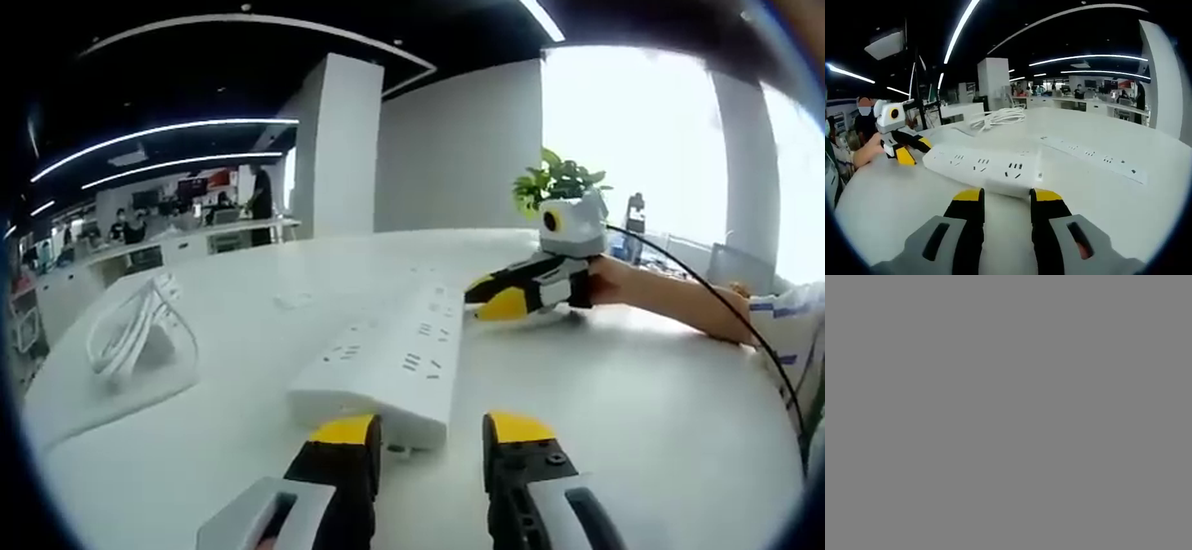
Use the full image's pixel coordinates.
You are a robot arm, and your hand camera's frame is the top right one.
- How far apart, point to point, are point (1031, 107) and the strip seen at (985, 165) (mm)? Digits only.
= 2622
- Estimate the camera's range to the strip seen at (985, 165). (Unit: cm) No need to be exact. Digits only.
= 15
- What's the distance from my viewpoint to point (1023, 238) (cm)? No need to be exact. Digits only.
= 8
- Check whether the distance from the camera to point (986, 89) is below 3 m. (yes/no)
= no
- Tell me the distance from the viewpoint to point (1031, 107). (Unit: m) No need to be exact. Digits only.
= 2.62
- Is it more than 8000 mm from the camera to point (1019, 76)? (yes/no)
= no
